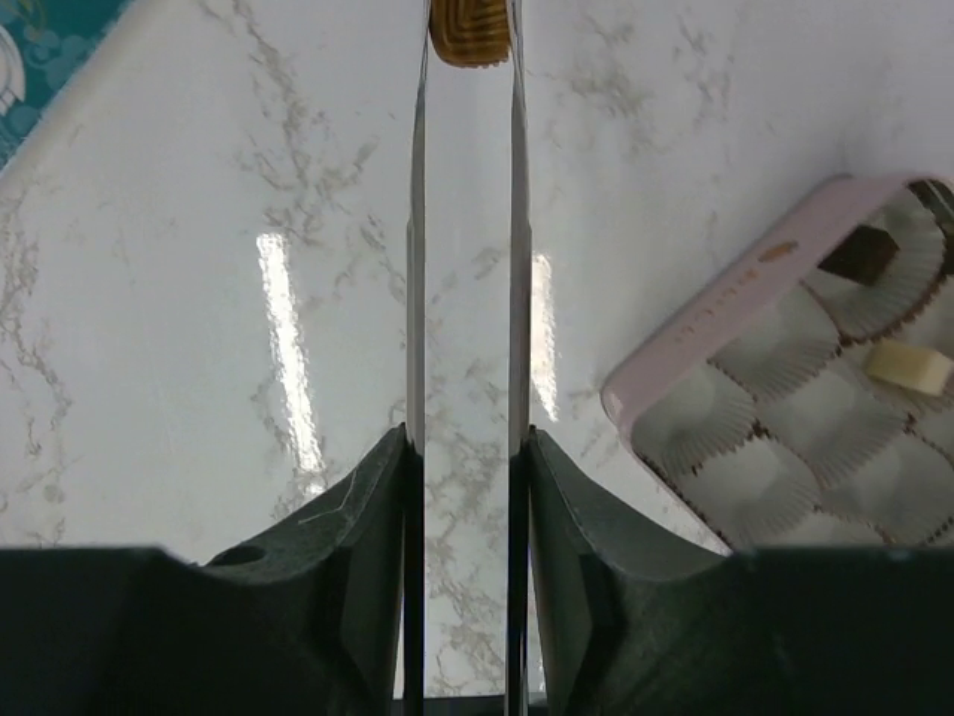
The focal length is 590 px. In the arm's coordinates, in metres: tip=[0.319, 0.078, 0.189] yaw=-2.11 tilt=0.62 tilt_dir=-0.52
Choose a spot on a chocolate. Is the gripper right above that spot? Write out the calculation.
Chocolate: at (859, 260)
Going straight down, the gripper lands at: (473, 318)
Offset right in the image ≈ 0.191 m
Offset up in the image ≈ 0.034 m
Image right, in the arm's axes = (cos(yaw), sin(yaw)) = (cos(-2.11), sin(-2.11)) = (-0.513, -0.858)
Image up, in the arm's axes = (-sin(yaw), cos(yaw)) = (0.858, -0.513)
Move = offset right * image right + offset up * image up = 0.191 * (-0.513, -0.858) + 0.034 * (0.858, -0.513) = (-0.069, -0.181) m
New position = tip + move = (0.319, 0.078) + (-0.069, -0.181) = (0.250, -0.103) m
Length of the move = sqrt((-0.069)^2 + (-0.181)^2) = 0.194 m
Lined up (within 0.02 m)? 0.194 >= 0.02, so no
